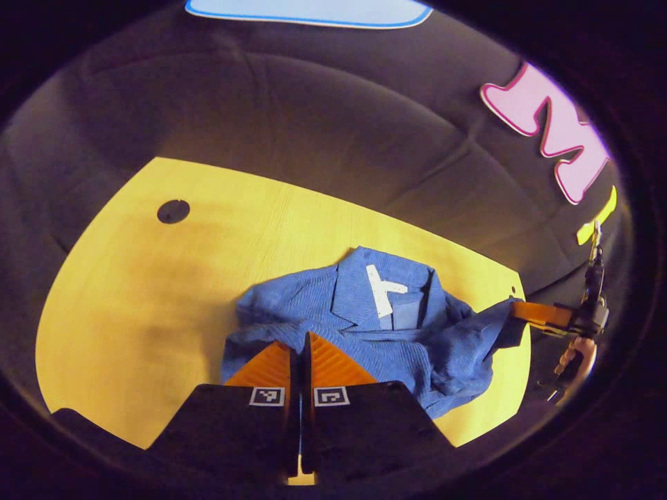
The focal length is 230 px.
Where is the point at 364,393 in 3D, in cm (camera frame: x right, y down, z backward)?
(1.4, 6.1, -6.7)

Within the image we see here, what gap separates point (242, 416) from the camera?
0.160ft

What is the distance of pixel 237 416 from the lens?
0.158 ft

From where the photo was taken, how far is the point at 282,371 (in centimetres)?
8.8

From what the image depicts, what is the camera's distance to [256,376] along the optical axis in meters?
0.082

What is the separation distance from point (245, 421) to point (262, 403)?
0.012 metres

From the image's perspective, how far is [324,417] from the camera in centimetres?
5.3

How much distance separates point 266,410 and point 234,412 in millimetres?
11

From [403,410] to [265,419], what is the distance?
4.7 cm

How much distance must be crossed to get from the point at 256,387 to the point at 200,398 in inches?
0.91

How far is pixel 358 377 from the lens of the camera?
0.087 metres

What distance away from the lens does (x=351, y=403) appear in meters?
0.062

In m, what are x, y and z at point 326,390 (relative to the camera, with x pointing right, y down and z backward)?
(0.000, 0.061, -0.069)

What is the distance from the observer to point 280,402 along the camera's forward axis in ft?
0.197
